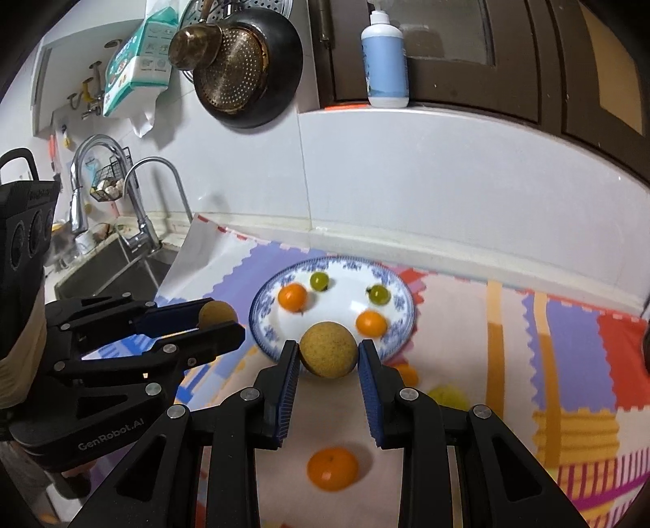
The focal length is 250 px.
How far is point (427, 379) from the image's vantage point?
23.8 centimetres

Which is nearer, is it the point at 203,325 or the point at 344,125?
the point at 203,325

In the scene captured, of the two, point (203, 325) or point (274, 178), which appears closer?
point (203, 325)

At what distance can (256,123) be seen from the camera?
0.34m

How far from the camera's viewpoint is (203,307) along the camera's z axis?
5.54 inches

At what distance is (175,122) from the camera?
0.41 meters

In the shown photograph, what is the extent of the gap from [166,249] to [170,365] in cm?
63.6

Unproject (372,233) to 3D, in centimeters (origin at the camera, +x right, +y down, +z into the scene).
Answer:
(7.0, -7.4, 39.3)

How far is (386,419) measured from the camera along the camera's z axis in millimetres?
65

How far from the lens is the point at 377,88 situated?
10.12 inches

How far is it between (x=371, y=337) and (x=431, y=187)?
21.5cm

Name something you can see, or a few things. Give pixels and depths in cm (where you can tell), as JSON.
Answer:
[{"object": "hanging strainer pan", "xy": [244, 69]}, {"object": "plate", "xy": [400, 325], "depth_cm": 28.9}, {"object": "colourful mat", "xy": [569, 345]}, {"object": "yellow-brown round fruit", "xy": [329, 349], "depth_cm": 10.2}]

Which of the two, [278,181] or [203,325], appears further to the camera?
[278,181]

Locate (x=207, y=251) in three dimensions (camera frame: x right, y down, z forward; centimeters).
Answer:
(-24.6, -5.6, 46.4)

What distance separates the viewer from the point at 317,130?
322 millimetres

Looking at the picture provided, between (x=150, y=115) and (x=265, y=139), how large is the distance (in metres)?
0.30

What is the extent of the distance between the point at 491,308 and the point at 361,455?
0.26m

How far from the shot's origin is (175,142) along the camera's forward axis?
44.2 centimetres
